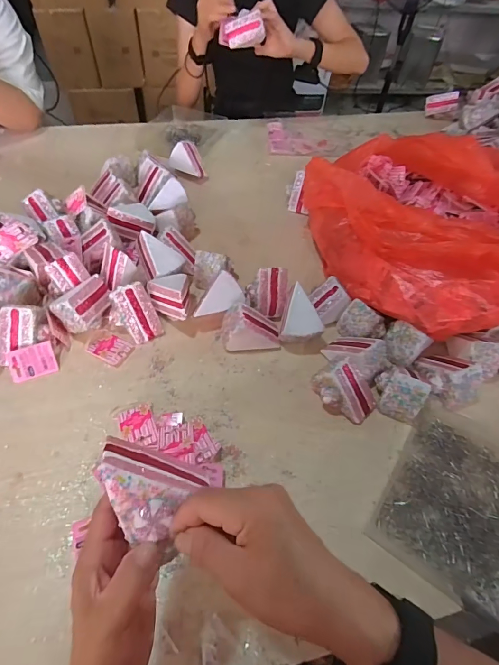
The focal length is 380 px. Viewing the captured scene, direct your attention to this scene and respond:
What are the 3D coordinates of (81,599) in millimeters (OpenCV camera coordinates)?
(-113, 180, 256)

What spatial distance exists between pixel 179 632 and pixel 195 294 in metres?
0.48

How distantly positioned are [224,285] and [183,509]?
41.5 cm

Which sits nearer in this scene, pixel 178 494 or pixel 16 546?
pixel 178 494

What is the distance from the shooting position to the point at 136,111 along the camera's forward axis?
90.66 inches

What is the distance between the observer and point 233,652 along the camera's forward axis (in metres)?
0.39

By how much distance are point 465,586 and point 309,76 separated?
1255mm

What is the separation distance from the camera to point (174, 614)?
15.94 inches

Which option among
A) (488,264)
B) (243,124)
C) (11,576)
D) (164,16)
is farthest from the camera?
(164,16)

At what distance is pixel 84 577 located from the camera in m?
0.26

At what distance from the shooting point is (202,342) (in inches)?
24.58

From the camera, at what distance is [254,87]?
1.30 meters

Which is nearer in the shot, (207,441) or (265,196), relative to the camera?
(207,441)

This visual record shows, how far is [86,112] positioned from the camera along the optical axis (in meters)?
2.16

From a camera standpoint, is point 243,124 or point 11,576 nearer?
point 11,576

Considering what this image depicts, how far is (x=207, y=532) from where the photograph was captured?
0.24m

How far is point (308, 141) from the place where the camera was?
114.0cm

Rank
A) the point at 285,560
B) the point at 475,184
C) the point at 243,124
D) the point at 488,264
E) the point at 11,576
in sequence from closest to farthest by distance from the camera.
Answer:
the point at 285,560 < the point at 11,576 < the point at 488,264 < the point at 475,184 < the point at 243,124

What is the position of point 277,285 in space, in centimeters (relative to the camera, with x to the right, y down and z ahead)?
(4.6, -7.6, 62.1)

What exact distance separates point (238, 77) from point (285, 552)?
1457mm

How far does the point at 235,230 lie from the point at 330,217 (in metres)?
0.24

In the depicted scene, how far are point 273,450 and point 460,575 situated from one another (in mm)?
257

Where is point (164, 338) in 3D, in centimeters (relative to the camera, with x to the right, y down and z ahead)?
(-13.8, 1.0, 62.2)
